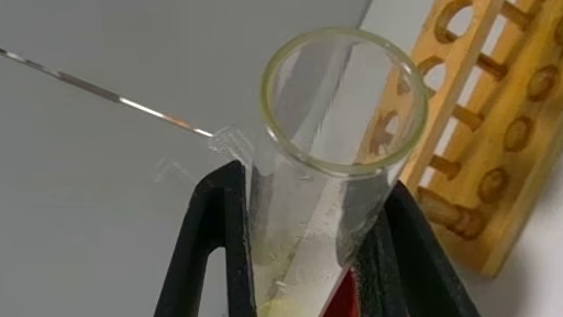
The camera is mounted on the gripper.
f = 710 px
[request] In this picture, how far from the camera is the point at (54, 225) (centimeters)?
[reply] 48.8 cm
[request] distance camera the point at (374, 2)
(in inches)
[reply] 21.8 in
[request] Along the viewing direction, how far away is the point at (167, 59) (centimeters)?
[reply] 49.4 cm
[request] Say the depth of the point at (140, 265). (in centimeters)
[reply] 52.6 cm
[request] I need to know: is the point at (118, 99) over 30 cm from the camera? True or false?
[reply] True
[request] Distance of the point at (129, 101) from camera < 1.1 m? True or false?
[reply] True
